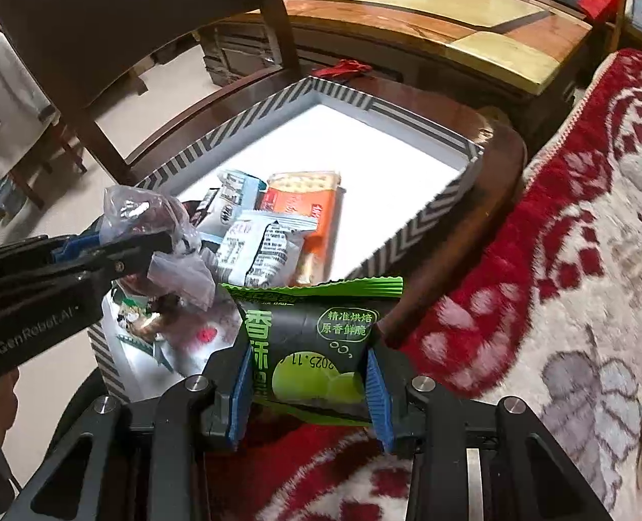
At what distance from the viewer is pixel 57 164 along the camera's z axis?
133.3cm

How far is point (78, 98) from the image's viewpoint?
10.09 inches

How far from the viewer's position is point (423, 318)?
0.688ft

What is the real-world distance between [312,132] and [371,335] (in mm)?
266

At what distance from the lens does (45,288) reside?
0.075 meters

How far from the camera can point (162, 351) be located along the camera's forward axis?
168 mm

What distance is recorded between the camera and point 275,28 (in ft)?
1.211

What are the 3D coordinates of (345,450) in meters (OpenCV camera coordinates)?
(0.017, 0.122, 0.174)

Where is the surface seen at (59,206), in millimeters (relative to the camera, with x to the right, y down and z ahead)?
(-1243, -249, 1090)

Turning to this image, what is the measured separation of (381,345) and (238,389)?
48 millimetres

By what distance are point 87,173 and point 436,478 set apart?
5.495 feet

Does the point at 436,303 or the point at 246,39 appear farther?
the point at 246,39

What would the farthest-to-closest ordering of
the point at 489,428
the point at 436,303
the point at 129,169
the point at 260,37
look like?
1. the point at 260,37
2. the point at 129,169
3. the point at 436,303
4. the point at 489,428

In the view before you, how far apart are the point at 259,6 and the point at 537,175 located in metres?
0.431

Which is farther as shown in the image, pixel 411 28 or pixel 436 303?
pixel 411 28

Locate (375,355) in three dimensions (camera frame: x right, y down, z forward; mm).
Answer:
(17, 30, 95)

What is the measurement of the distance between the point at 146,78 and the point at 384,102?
7.457ft

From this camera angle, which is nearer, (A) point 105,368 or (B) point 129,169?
(A) point 105,368

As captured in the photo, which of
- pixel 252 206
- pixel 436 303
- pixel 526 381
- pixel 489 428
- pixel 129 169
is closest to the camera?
pixel 489 428

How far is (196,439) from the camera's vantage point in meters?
0.062

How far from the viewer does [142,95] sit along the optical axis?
1.553 metres

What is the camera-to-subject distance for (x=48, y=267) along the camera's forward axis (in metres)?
0.090

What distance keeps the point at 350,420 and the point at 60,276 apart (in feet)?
0.406
